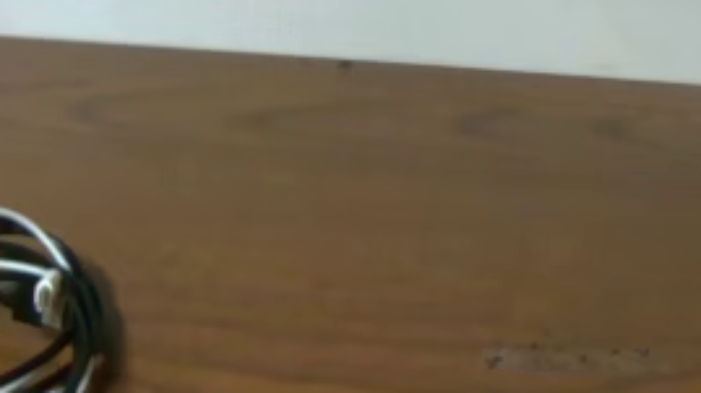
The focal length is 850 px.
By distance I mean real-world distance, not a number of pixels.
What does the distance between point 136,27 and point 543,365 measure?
16.33 inches

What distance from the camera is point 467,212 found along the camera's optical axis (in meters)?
0.448

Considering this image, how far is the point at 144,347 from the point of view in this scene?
0.361m

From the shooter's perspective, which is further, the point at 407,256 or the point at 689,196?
the point at 689,196

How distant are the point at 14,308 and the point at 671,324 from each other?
0.286 m

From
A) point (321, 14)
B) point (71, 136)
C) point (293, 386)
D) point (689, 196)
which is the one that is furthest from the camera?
point (321, 14)

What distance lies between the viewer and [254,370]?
0.348 metres

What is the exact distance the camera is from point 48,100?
560mm

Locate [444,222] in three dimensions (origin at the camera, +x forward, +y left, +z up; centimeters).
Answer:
(43.8, -5.0, -1.4)

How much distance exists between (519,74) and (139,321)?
0.340 metres

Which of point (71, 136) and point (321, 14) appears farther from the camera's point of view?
point (321, 14)

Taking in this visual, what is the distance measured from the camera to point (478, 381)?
34.0 centimetres

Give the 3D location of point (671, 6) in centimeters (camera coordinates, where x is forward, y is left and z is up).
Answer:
(56.7, -22.3, 13.2)

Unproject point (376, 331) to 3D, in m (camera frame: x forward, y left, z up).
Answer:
(0.367, -0.012, -0.059)

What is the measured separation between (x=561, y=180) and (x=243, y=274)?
190mm

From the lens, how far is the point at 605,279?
0.395m

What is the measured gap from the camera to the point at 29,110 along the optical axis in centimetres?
54.5

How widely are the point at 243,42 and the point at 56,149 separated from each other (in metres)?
0.172

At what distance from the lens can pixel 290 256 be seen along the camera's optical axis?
1.361 ft

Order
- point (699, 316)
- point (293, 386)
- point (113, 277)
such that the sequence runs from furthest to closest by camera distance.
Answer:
point (113, 277) > point (699, 316) > point (293, 386)

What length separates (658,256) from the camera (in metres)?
0.411

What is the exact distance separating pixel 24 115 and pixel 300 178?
0.185m

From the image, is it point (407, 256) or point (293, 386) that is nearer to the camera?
point (293, 386)
